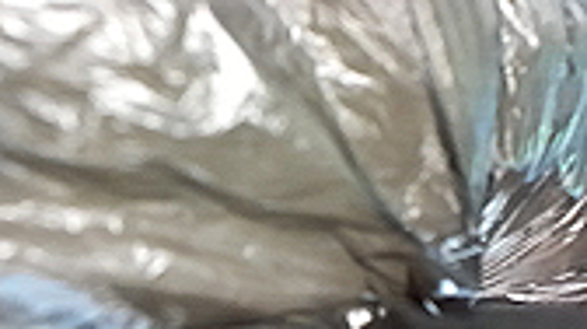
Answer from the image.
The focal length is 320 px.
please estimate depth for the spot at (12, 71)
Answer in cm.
14.0 centimeters.
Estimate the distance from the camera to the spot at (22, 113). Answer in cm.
14.2 centimeters.
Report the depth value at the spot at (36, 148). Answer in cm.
14.4 centimeters.
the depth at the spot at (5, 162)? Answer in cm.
14.1 centimeters.
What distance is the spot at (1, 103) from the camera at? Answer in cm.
13.9 centimeters.
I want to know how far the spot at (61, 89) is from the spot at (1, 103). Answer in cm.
2.3 centimeters.
